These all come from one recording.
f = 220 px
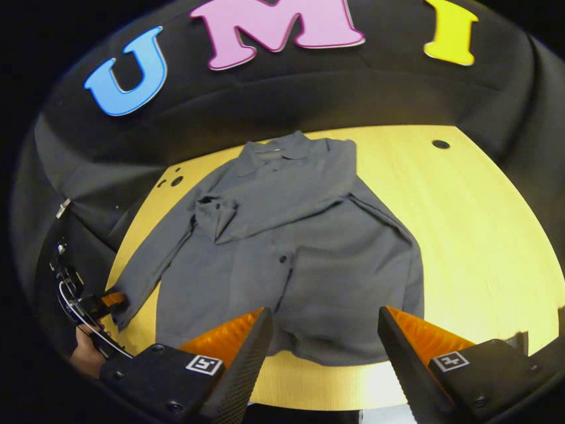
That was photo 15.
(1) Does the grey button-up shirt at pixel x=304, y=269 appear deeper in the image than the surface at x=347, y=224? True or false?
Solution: false
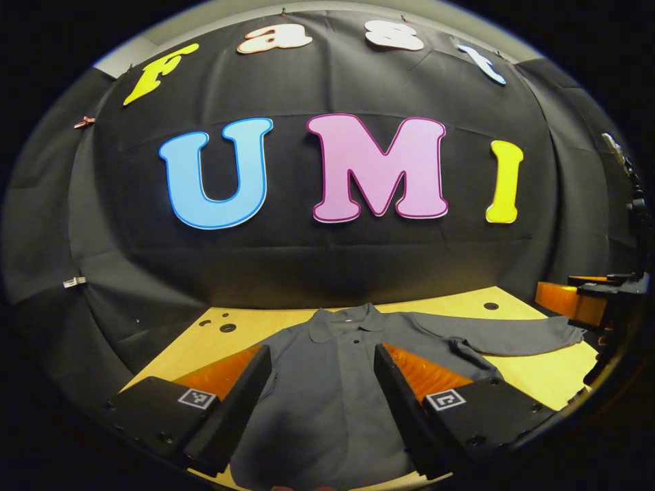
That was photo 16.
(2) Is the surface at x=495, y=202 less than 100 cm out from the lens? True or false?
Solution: true
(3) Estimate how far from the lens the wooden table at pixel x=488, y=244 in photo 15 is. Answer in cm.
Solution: 23.6 cm
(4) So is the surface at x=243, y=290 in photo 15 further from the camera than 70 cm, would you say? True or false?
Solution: false
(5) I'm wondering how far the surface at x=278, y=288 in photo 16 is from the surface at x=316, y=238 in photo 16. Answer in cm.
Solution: 22.0 cm
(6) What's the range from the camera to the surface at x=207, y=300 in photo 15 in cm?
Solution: 32.6 cm
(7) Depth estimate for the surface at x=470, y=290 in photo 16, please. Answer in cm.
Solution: 62.8 cm
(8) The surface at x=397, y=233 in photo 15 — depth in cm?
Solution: 31.3 cm
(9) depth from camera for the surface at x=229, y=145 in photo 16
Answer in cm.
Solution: 44.8 cm
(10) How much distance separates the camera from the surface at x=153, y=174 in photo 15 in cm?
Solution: 79.2 cm
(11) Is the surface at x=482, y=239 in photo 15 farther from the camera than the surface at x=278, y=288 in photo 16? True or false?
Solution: false
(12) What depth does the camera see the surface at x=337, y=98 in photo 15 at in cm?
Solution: 48.5 cm
